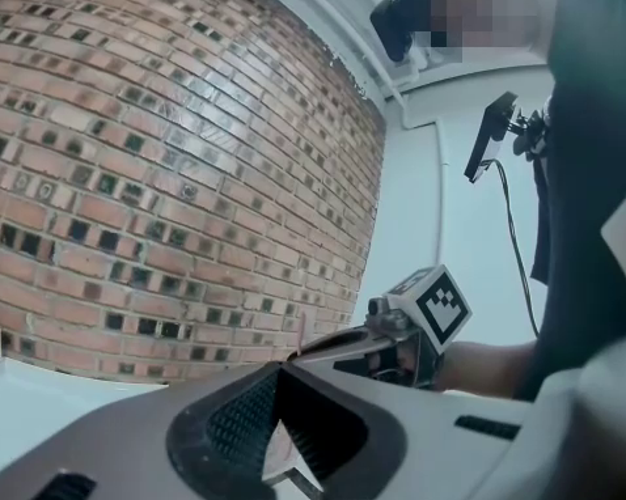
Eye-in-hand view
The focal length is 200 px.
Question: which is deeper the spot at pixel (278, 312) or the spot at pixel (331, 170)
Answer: the spot at pixel (331, 170)

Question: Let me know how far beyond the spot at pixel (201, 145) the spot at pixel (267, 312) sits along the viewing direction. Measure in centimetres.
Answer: approximately 19.0 centimetres

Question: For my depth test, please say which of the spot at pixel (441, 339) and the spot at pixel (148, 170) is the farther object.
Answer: the spot at pixel (148, 170)

